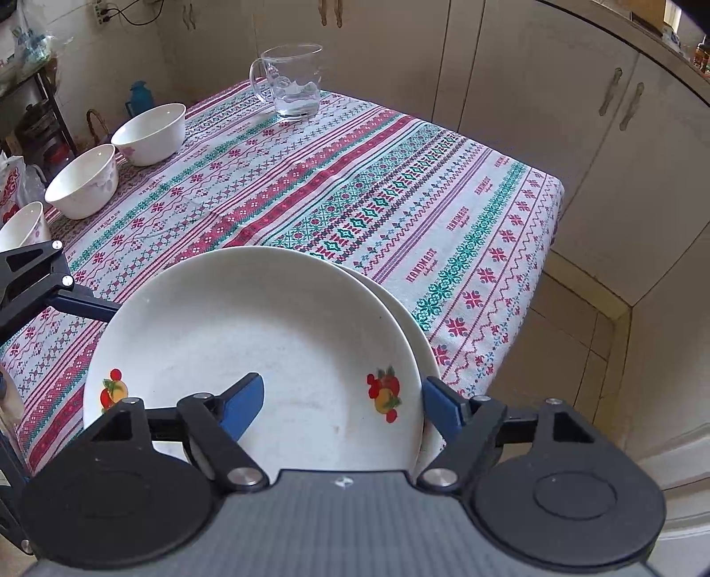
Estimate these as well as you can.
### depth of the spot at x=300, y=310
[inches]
6.9

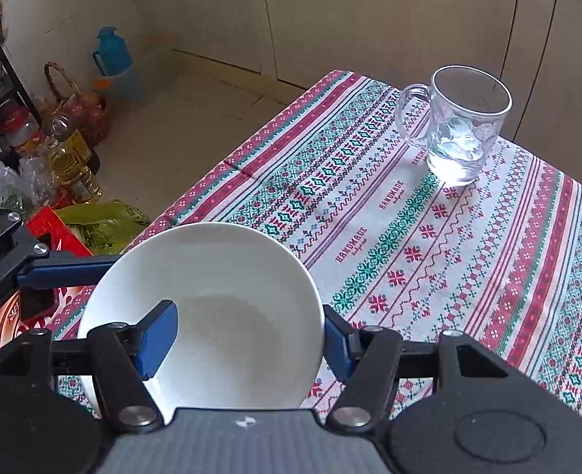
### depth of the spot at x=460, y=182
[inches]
13.5

